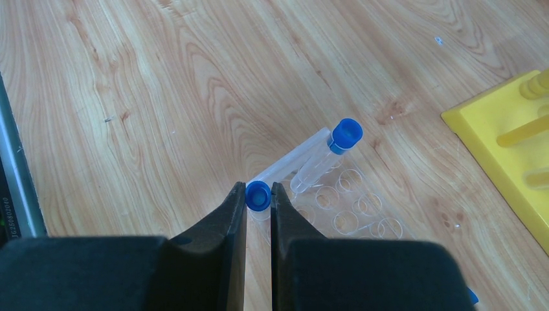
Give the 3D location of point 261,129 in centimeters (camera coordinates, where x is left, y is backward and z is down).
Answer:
(0.8, -22.5, -1.9)

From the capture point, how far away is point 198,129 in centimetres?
22.8

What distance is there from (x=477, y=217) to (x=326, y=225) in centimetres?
10.9

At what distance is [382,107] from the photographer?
0.225 m

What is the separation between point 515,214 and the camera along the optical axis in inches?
7.79

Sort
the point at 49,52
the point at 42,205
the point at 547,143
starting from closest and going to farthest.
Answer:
the point at 547,143 → the point at 42,205 → the point at 49,52

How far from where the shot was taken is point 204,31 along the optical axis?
25.3 centimetres

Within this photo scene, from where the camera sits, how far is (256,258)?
0.200 meters

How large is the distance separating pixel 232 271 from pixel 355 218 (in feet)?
0.468

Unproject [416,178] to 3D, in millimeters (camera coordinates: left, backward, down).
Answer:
(-109, -208, 19)

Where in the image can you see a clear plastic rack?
(362, 210)

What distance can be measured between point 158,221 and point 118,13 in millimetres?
202

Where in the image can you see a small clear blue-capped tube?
(258, 197)

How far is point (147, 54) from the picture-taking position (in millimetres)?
250

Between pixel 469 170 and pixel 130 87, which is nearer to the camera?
pixel 469 170

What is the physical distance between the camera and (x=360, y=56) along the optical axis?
0.780 ft

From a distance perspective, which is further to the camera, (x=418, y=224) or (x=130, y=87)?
(x=130, y=87)

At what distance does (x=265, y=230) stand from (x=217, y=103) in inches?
4.36

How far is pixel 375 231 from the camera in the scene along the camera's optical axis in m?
0.200
